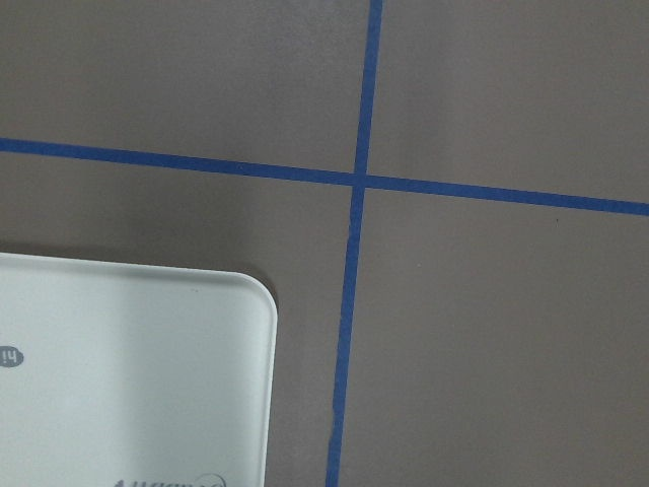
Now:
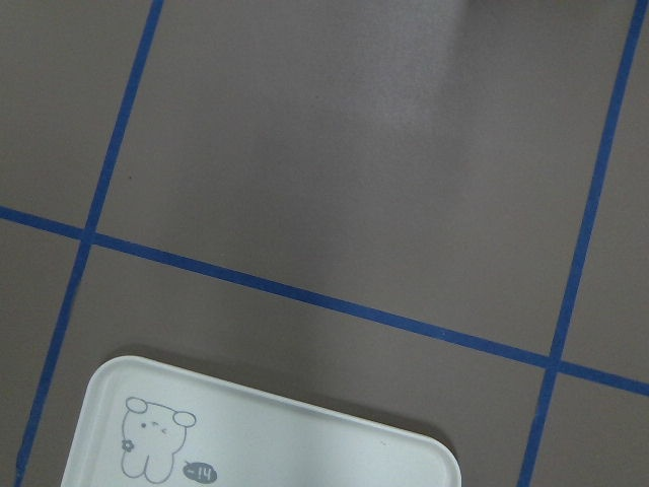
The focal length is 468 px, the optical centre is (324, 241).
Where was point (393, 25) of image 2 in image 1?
out of view
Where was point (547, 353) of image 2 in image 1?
[352, 171]
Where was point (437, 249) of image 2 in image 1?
[220, 78]
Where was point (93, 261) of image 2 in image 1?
out of view
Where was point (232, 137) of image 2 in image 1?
out of view
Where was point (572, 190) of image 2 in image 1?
out of view
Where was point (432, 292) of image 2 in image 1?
[222, 125]
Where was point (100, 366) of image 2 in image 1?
out of view
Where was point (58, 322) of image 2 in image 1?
out of view
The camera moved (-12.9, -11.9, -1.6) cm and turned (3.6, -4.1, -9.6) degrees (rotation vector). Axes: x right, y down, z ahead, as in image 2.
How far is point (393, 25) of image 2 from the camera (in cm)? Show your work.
In image 1: out of view, so can't triangulate
Depth ≈ 40.0 cm
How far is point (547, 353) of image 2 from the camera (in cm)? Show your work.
In image 1: (352, 171)
Lens distortion: small
With the camera's turn undone = (352, 171) rotated by (-3.6, 4.1, 9.6) degrees = (394, 209)
Parallax in x = 394 − 547 = -153 px
Pixels from centre = 394 − 324 = 70 px
Depth = (focal length × move right − pixels from centre × move ahead) ÷ parallax = (468 × (-12.9) − 70 × (-1.6)) ÷ (-153) = (-6037.2 − (-112)) ÷ (-153) = -5925.2 ÷ (-153) = 38.7 cm
